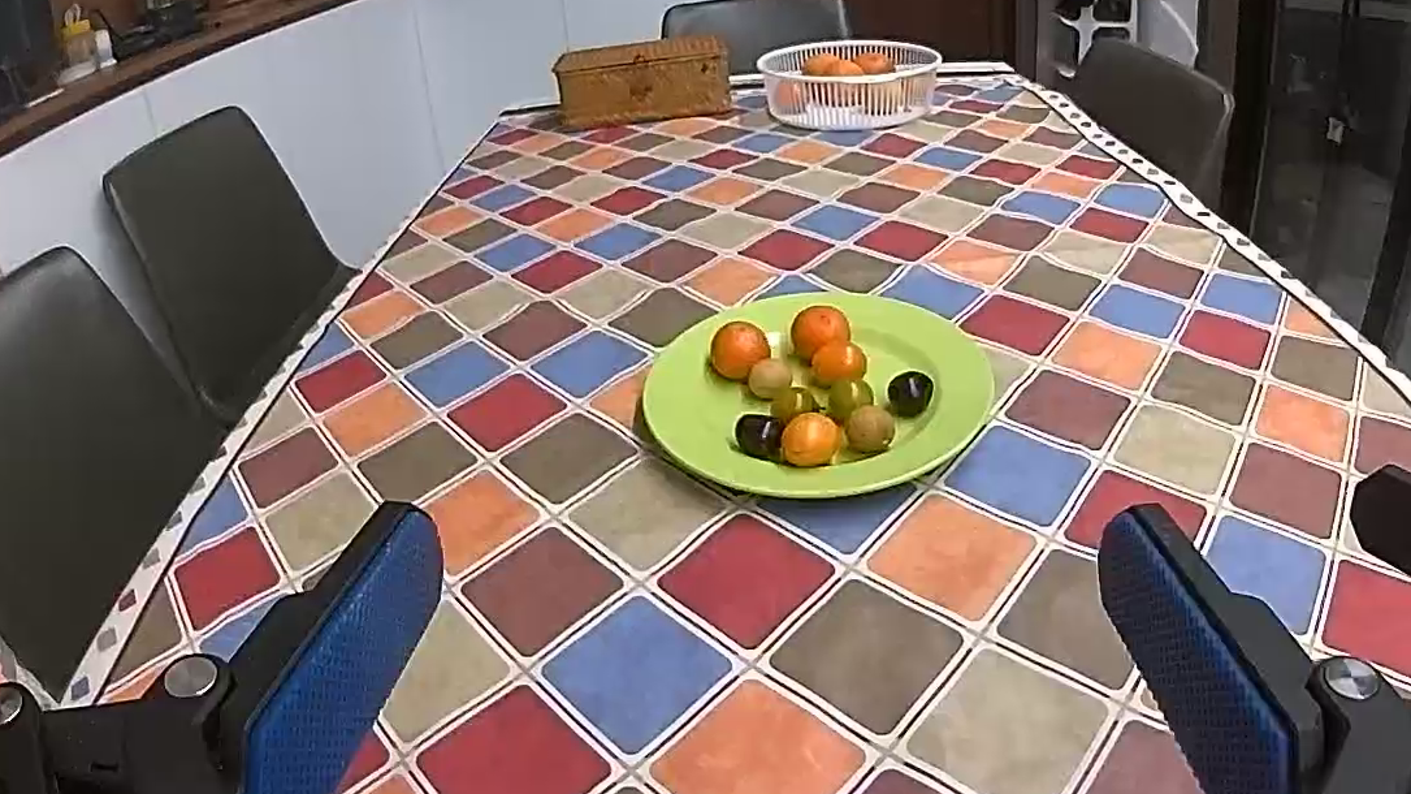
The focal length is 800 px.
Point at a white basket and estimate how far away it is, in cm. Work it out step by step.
Position in the image: (877, 99)
Opposite edges: (765, 85), (934, 85)
Apparent size = 934 - 765 = 169 px
True size ~ 22.4 cm
Depth = focal length * true size / apparent size = 800 * 22.4 / 169 = 106.0 cm
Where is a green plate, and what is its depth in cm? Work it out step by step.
Position in the image: (688, 410)
Opposite edges: (643, 395), (994, 395)
Apparent size = 994 - 643 = 351 px
True size ~ 21.3 cm
Depth = focal length * true size / apparent size = 800 * 21.3 / 351 = 48.5 cm
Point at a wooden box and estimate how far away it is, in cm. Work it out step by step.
Position in the image: (666, 76)
Opposite edges: (559, 91), (727, 71)
Apparent size = sqrt((727 - 559)**2 + (91 - 71)**2) = 169 px
True size ~ 24.0 cm
Depth = focal length * true size / apparent size = 800 * 24.0 / 169 = 113.6 cm
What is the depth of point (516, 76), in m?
2.054
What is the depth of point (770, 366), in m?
0.493
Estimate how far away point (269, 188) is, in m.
1.090
